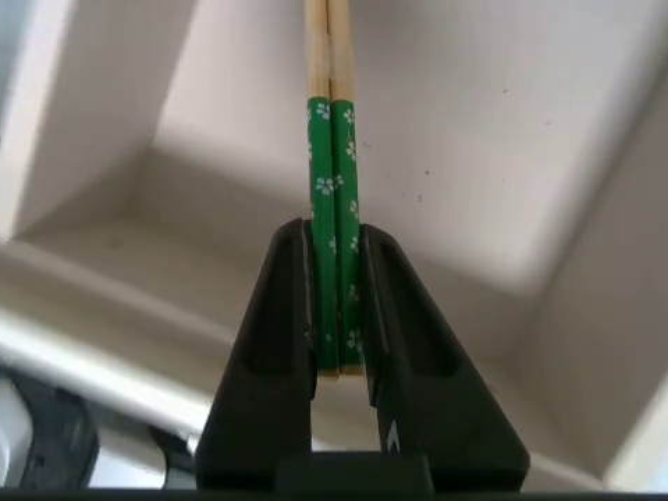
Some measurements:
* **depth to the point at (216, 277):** 30.4 cm.
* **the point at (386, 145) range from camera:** 34.1 cm.
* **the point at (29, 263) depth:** 22.2 cm.
